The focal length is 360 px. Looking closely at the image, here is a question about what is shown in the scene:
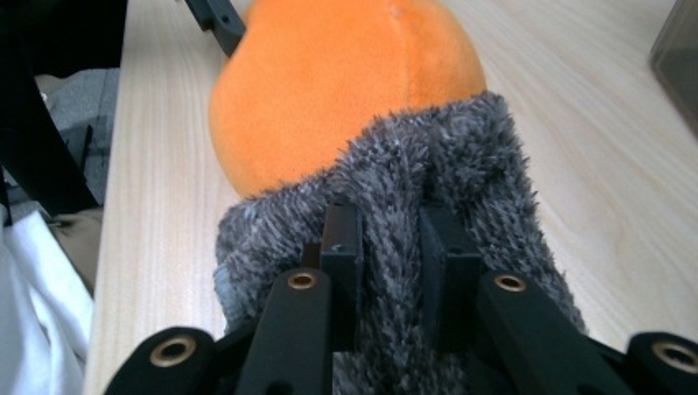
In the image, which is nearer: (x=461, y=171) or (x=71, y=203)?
(x=461, y=171)

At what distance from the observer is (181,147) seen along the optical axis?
0.758ft

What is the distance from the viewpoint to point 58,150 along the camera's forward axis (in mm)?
404

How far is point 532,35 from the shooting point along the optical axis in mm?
278

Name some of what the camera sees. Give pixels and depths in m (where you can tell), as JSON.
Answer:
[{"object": "ball", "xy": [346, 74]}, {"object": "grey cover", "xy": [461, 155], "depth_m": 0.086}]

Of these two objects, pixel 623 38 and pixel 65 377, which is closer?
pixel 65 377

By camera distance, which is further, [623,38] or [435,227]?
[623,38]

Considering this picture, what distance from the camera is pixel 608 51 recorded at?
25.9 cm

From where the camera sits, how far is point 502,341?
55 millimetres

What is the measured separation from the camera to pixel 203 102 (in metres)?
0.26

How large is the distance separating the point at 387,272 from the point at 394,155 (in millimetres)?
28

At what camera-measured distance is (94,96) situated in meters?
1.39

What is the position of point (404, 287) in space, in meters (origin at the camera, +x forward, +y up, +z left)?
(0.078, -0.020, -0.012)

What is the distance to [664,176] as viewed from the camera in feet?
0.62

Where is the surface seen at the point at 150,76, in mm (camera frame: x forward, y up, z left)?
(283, 96, 158)

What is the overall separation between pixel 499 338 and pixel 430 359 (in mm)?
26

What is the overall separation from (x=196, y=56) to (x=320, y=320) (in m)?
0.30
